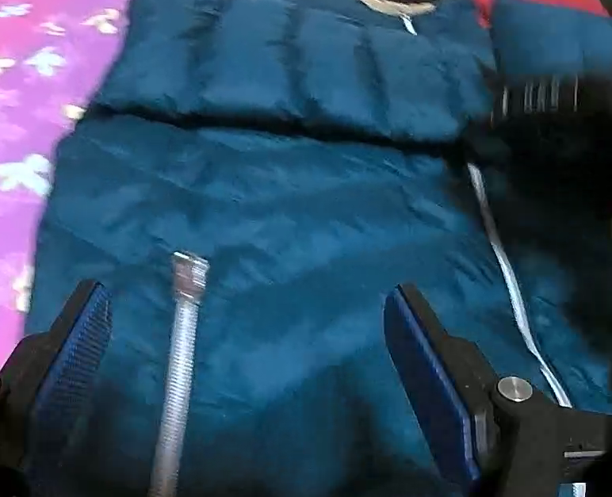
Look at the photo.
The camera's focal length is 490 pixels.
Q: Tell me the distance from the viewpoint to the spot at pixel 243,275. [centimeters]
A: 21.0 centimeters
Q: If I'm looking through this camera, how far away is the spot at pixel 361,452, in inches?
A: 6.2 inches
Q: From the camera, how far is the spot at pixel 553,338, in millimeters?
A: 233 millimeters
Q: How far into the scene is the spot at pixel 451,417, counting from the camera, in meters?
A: 0.081 meters
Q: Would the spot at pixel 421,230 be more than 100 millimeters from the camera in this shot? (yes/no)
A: Yes
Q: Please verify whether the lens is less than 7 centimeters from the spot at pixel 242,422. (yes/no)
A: No
